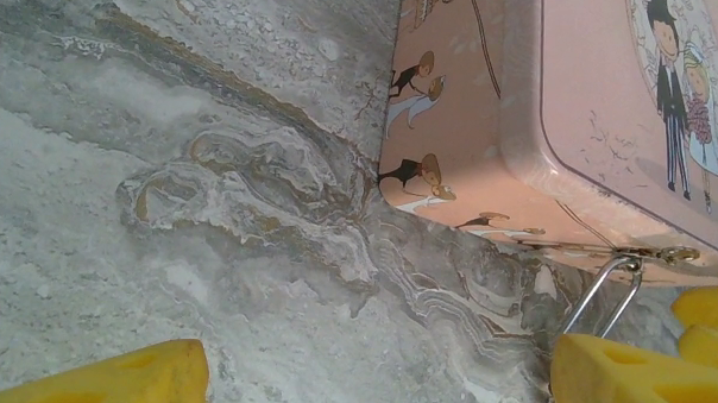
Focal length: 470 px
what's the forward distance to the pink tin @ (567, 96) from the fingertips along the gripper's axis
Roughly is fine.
Close to 0.09 m.
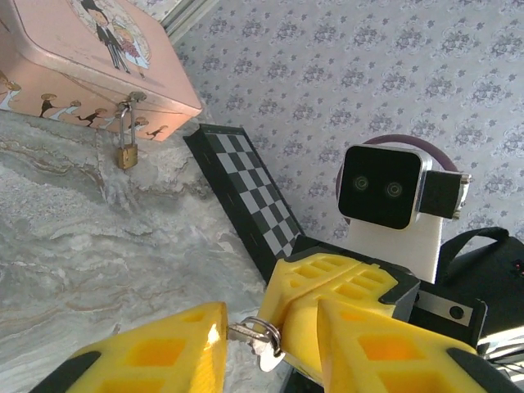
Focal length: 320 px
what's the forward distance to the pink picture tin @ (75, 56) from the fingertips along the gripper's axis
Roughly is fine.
Close to 0.26 m.
